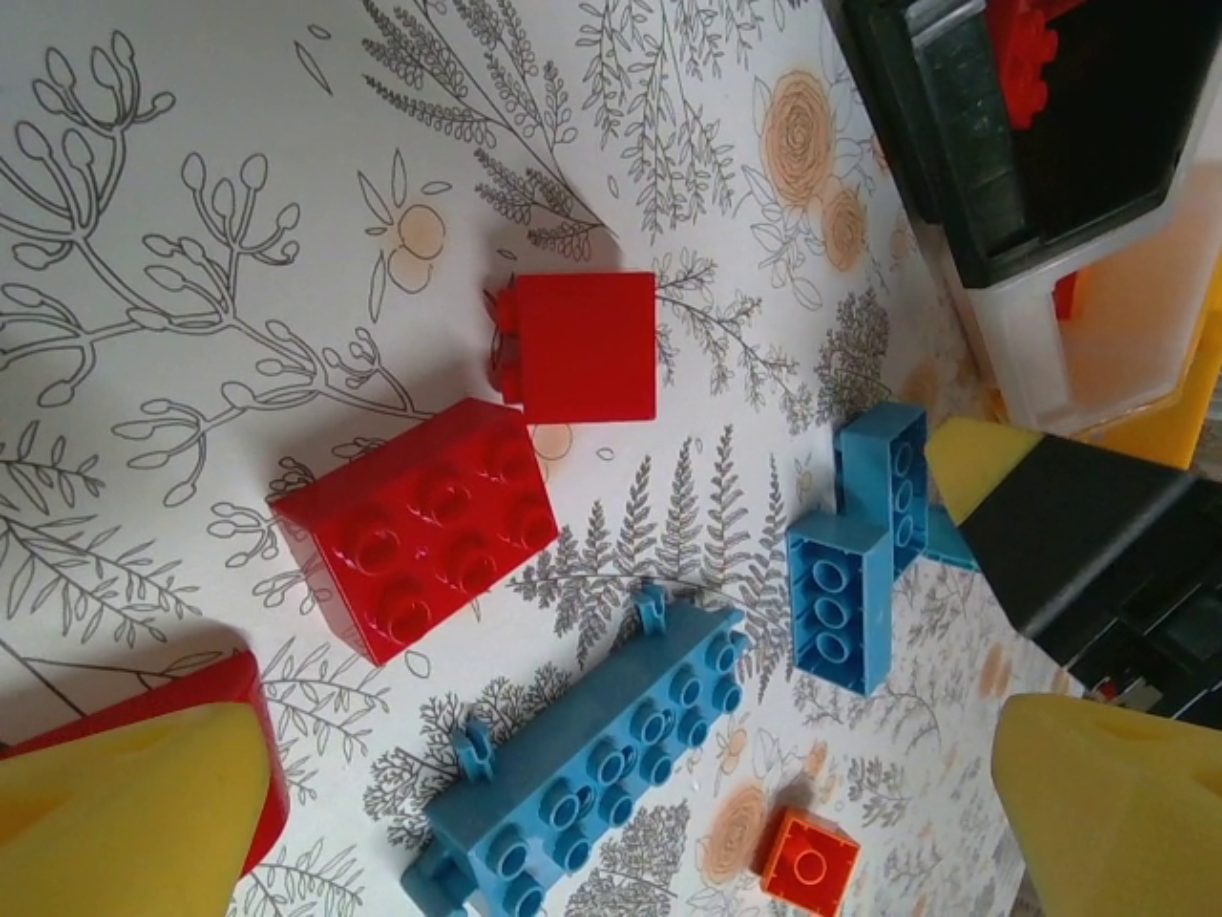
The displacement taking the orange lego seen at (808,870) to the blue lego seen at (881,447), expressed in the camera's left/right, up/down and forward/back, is 19 mm right, 170 mm up and 28 mm back.
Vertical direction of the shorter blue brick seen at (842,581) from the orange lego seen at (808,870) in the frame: up
